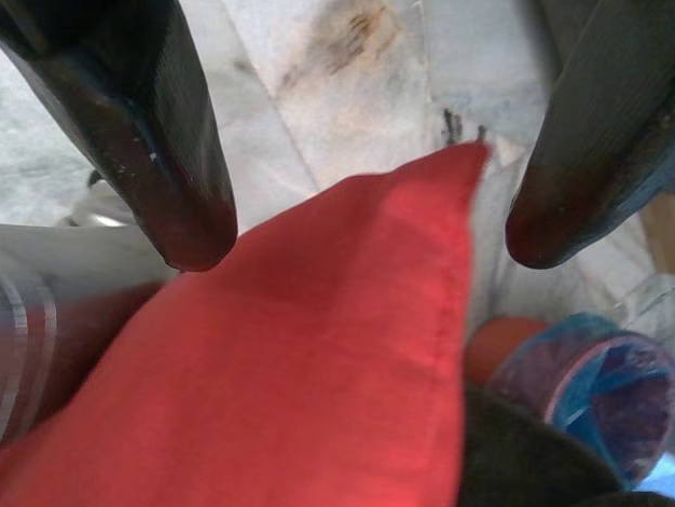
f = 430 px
estimated depth of the spot at 445,25: 0.738 meters
the spot at 543,224 camera depth: 0.090 meters
viewer distance to the spot at 224,94: 0.647 meters
point-to-point distance the spot at 543,224–the spot at 575,383: 0.633 meters
the spot at 535,200 or the spot at 575,383 farther away: The spot at 575,383
